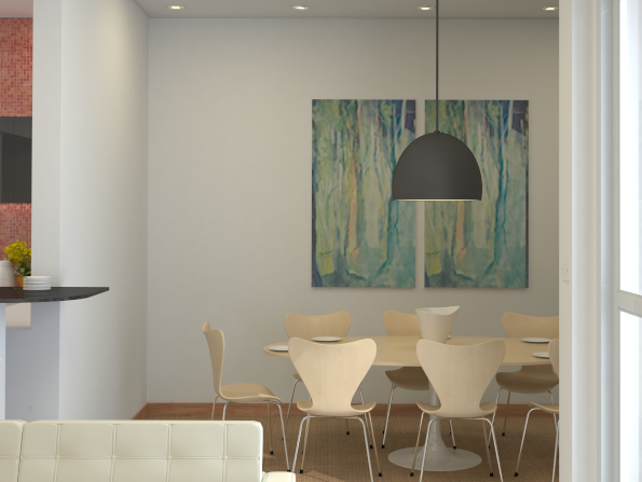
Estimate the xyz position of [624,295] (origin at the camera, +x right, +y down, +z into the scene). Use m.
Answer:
(1.33, 0.24, 4.20)

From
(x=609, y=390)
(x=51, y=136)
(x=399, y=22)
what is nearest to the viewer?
(x=609, y=390)

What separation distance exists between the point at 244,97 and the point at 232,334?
1.91m

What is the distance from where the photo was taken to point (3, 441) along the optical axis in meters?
3.15

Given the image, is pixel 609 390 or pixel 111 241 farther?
pixel 111 241

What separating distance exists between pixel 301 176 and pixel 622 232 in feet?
12.2

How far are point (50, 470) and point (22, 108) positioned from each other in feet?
16.8

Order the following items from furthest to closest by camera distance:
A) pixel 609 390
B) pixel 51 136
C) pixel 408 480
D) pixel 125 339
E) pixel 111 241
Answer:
1. pixel 125 339
2. pixel 111 241
3. pixel 408 480
4. pixel 51 136
5. pixel 609 390

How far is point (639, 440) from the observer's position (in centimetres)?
405

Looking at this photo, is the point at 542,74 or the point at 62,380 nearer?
the point at 62,380

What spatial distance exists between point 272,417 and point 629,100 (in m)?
4.39

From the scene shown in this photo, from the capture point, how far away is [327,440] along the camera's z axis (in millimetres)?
6878

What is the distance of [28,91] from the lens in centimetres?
765

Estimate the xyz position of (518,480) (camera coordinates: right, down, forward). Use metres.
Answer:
(1.20, 1.45, 5.86)

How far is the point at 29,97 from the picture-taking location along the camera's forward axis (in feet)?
25.1

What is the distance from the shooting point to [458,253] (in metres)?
7.64

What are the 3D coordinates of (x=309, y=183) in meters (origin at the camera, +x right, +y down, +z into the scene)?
(-0.10, -0.46, 7.65)

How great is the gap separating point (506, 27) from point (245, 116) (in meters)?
2.22

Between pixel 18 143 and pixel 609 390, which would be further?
pixel 18 143

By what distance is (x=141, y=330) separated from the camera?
748 cm

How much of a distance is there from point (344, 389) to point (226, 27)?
343cm

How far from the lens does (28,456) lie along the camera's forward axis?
124 inches

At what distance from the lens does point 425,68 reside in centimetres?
761
